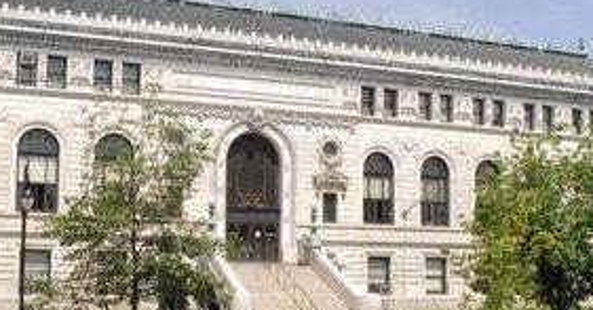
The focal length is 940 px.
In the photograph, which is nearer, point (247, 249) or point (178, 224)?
point (178, 224)

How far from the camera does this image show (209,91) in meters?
47.3

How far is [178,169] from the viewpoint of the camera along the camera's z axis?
29.5m

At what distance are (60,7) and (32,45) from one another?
4.30 meters

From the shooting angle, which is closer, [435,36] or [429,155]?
[429,155]

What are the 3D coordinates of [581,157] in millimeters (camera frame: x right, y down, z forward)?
(11779, 92, 40101)

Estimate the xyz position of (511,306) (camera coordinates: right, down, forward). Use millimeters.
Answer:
(3037, 2156, 13599)

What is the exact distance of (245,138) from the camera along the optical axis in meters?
48.4

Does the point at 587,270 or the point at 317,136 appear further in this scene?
the point at 317,136

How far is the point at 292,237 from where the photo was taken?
48.8 metres

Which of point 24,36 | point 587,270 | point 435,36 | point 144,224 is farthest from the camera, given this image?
point 435,36

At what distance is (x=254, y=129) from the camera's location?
158ft

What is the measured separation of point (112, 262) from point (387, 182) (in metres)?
25.6

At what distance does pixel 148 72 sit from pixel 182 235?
17596mm

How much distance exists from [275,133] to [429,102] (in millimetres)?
9908

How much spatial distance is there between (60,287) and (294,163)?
69.2 ft

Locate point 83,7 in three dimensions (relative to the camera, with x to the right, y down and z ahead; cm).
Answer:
(-1100, -763, 4787)

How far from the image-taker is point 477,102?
180ft

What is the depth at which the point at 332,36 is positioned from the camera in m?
55.2

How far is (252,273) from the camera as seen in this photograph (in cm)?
4518

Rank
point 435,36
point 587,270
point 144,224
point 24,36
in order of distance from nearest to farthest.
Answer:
1. point 144,224
2. point 587,270
3. point 24,36
4. point 435,36

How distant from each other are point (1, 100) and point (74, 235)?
53.5 ft

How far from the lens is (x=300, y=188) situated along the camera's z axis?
48.9m
